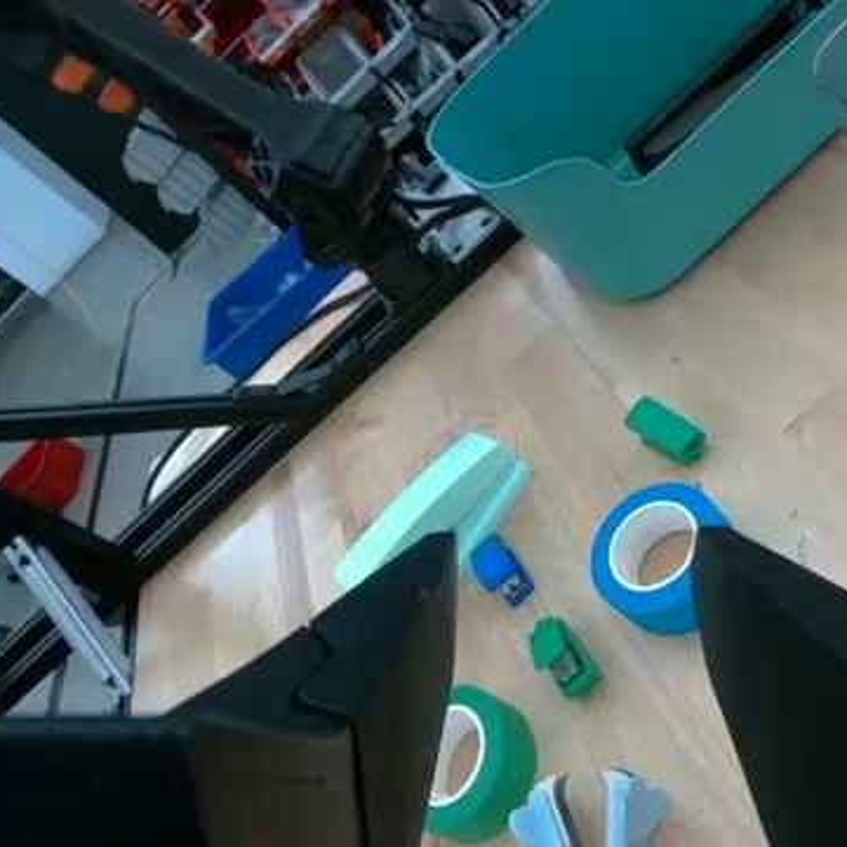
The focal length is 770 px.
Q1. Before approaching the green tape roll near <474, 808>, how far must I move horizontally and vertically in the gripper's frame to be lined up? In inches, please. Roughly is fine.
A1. left: 1 in and down: 8 in

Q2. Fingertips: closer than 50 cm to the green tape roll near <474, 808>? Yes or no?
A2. yes

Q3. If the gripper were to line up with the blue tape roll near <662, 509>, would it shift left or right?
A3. right

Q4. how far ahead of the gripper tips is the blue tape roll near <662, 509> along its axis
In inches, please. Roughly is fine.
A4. around 8 in

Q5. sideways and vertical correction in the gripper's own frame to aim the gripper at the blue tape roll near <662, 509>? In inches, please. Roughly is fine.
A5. right: 2 in and down: 4 in

